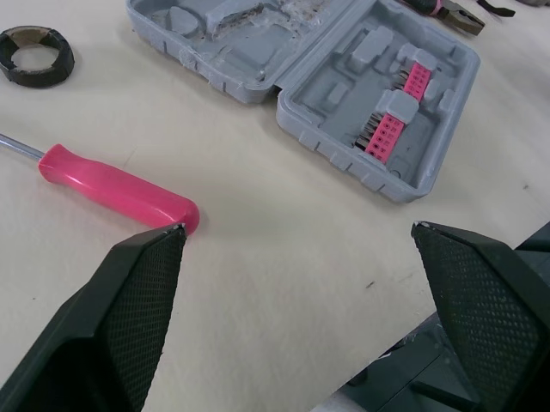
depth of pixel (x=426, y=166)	22.9 cm
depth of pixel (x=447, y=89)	28.2 cm
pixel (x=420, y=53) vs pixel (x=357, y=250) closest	pixel (x=357, y=250)
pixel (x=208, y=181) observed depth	20.9 cm
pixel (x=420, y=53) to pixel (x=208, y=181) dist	22.3 cm
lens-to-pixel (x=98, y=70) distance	23.2 cm
